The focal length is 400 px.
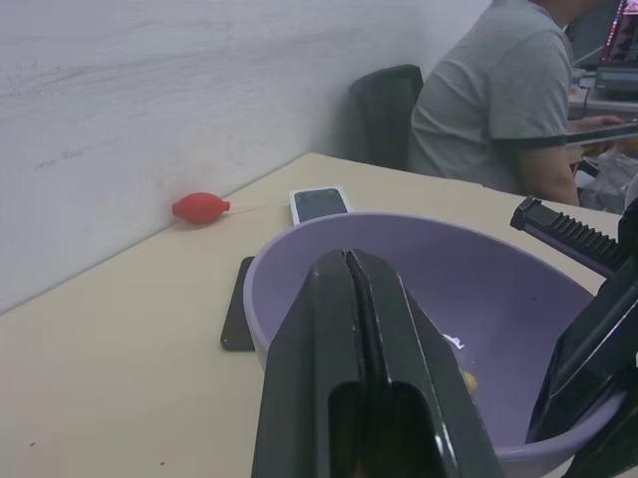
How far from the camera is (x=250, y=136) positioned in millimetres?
705

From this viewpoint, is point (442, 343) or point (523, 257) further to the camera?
point (523, 257)

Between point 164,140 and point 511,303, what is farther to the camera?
point 164,140

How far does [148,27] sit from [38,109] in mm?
184

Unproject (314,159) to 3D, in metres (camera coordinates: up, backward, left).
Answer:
(0.168, -0.818, 0.008)

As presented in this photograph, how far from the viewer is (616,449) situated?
0.333 feet

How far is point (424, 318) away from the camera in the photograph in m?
0.07

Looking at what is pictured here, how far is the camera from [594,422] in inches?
4.04

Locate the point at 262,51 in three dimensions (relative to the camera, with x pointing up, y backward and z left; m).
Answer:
(0.331, -0.682, 0.097)

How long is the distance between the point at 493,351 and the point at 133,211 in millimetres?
492

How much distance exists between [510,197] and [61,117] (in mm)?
668

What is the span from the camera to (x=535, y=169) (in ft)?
2.69

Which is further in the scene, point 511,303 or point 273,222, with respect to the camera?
point 273,222

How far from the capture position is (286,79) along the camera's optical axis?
750 mm

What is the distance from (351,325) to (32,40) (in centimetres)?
52.4

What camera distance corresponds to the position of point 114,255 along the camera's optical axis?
540mm

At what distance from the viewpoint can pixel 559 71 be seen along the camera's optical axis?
749 mm

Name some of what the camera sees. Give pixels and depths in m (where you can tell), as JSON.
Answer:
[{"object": "grey shirt", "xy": [488, 100], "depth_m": 0.809}, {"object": "dark phone", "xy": [238, 318]}]
